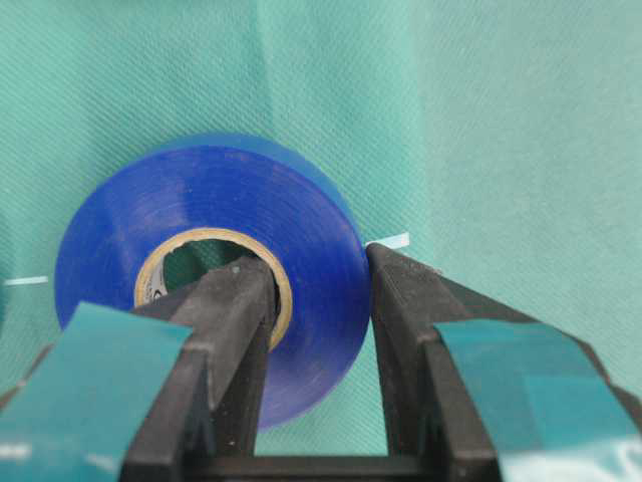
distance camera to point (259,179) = 5.5 in
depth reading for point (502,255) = 7.3 in
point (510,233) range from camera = 7.2 in
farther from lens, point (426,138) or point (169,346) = point (426,138)
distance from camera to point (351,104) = 6.7 in
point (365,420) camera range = 7.5 in
